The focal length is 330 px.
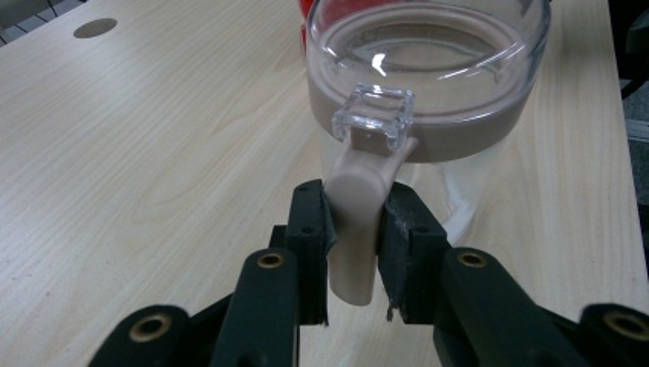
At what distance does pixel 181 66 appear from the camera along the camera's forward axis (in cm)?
31.0

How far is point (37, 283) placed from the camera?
17.8 cm

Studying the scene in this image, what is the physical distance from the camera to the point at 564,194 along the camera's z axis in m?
0.18

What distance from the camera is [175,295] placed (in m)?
0.17

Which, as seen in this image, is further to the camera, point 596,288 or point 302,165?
point 302,165

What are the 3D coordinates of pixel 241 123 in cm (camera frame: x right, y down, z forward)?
(-6.3, -4.6, 24.9)

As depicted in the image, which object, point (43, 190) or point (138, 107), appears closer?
point (43, 190)

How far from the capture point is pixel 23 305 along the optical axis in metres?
0.17

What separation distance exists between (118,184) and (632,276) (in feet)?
0.96

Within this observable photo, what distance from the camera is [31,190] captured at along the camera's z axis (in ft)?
0.73

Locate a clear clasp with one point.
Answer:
(375, 115)

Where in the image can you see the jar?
(427, 84)

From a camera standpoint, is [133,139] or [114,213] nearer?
[114,213]

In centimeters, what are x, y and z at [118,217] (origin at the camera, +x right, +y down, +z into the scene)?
(-12.6, 2.1, 20.2)

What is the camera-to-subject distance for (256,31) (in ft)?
1.12

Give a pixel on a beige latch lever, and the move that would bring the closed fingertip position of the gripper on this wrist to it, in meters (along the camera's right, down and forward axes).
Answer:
[357, 184], offset (-0.002, -0.007, -0.039)

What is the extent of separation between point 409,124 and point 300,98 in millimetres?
196

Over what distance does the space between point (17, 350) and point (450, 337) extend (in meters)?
0.20

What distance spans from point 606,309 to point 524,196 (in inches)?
5.69

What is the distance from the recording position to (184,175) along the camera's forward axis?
220mm
